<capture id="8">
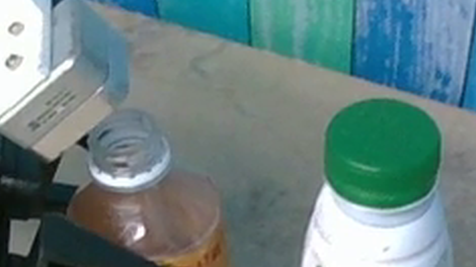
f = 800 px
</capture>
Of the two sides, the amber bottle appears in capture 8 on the left.
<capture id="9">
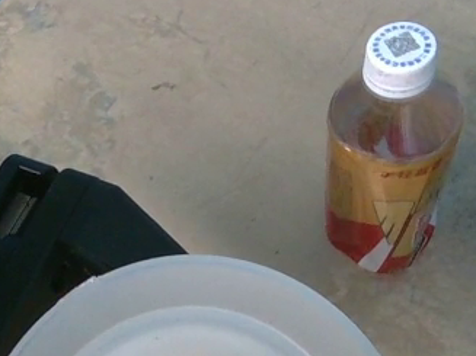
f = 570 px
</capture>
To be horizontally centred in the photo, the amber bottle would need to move left.
